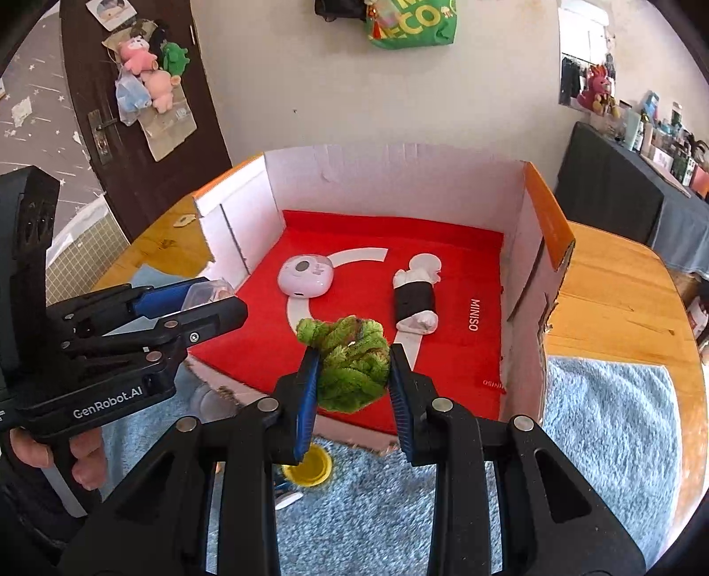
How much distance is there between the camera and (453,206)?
247 mm

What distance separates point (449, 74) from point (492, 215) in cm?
101.8

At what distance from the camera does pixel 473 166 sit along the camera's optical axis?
0.213 metres

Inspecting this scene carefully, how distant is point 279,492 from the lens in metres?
0.129

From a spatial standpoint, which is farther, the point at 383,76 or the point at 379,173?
the point at 383,76

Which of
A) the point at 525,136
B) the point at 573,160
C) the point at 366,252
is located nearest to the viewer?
the point at 366,252

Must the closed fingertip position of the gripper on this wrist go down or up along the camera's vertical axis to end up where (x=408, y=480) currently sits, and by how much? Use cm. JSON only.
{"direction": "down", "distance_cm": 8.6}

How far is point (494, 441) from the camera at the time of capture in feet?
0.201

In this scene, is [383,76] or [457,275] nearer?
[457,275]

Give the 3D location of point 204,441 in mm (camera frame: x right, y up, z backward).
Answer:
(-43, -46, -61)

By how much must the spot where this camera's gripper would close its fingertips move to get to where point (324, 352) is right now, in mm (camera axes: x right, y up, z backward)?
(-12, 9, 22)

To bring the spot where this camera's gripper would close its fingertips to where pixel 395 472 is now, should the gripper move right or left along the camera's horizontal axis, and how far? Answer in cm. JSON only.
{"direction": "right", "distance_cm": 2.5}

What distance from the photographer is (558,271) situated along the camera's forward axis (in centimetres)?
12.0

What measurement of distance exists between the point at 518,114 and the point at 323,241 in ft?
3.663

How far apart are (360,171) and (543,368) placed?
23.6 cm

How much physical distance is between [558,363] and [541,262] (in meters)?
0.090

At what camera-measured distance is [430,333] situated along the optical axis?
207 mm

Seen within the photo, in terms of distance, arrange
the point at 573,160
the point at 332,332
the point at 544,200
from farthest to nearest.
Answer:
the point at 573,160 → the point at 544,200 → the point at 332,332

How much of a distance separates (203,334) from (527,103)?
50.94 inches

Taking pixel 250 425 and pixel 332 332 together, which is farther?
pixel 332 332

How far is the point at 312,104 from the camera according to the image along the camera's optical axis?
43.59 inches

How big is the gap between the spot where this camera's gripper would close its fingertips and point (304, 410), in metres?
0.055

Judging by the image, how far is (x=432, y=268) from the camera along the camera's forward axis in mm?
258

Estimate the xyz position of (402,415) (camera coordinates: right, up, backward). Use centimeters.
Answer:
(1.6, -4.4, -8.2)

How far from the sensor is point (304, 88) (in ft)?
3.445

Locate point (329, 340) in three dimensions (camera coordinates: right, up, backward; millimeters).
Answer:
(-10, -23, -109)

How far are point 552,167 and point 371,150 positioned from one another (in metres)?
1.197
